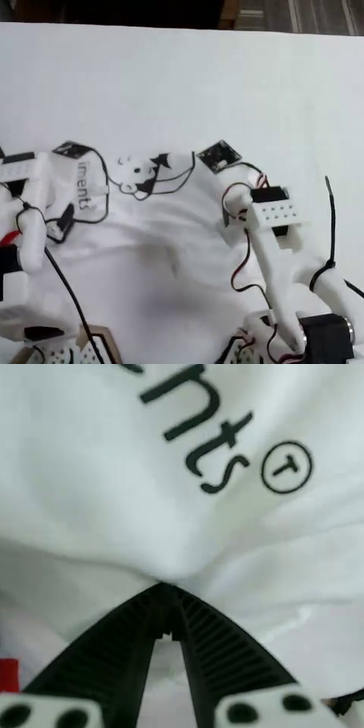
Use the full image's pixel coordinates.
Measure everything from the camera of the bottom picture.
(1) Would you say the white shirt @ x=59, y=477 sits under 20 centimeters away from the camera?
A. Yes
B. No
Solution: A
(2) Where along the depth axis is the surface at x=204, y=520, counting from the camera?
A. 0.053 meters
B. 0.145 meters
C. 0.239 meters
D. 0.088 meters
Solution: B
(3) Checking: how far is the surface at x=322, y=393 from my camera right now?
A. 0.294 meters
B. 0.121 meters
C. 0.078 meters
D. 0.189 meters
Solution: B
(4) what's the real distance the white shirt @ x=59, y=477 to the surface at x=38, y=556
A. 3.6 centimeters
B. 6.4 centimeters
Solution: A
